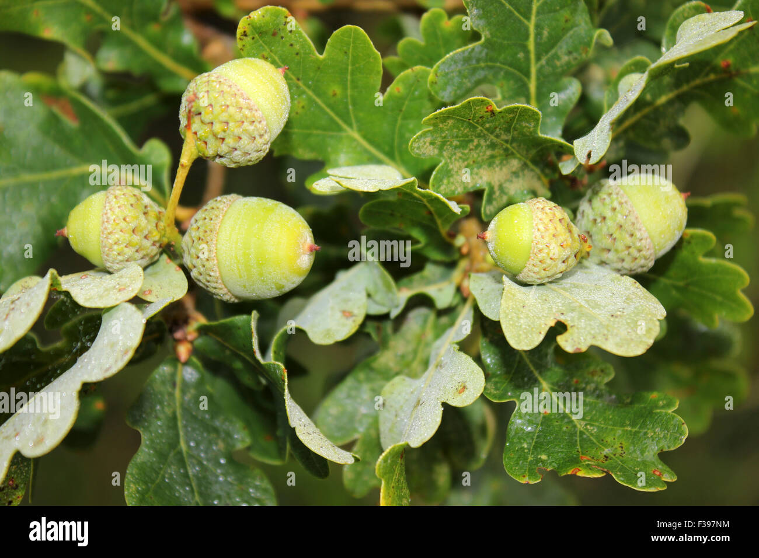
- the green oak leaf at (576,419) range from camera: 0.164 m.
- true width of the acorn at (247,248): 0.018 m.
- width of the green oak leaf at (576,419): 0.026 m.
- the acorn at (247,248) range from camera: 0.153 m.
